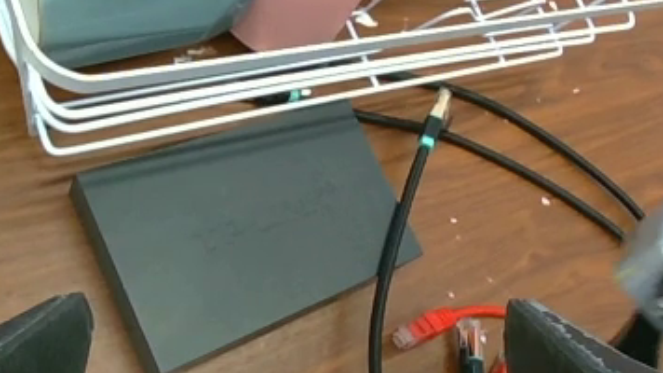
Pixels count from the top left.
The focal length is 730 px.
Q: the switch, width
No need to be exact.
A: I'd put it at 0.10 m.
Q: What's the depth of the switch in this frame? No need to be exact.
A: Close to 0.35 m.
